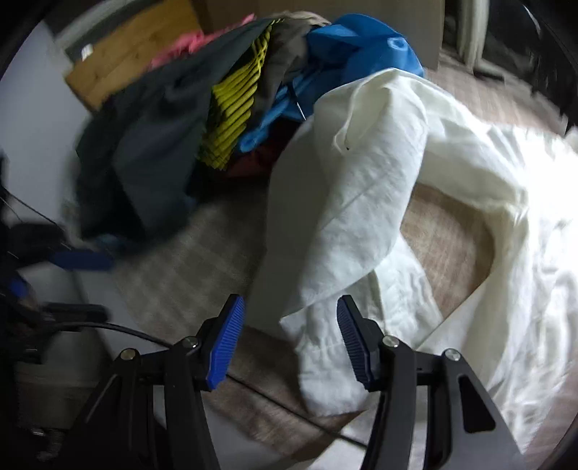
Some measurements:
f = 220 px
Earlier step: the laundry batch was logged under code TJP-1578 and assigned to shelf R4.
### As seen in the photo, which lies farther from the camera: pixel (246, 208) or the white shirt at (361, 224)? Reply in plain English.
Pixel (246, 208), by depth.

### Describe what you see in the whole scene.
A long piece of white fabric lies crumpled across a brownish checked surface, with my two black and blue gripper fingers in front of it. Behind it is a pile of fabrics in dark, yellow striped, grey and blue colours. A dark cable runs across the lower part of the view.

### Guess how far the point at (188, 267) is from the lens. (Unit: cm) Reply in plain English.
Maybe 19.6 centimetres.

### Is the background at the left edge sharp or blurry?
Blurry.

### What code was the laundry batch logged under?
The laundry batch was logged under code TJP-1578.

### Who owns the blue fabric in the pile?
I can't tell from the photo who owns the blue fabric.

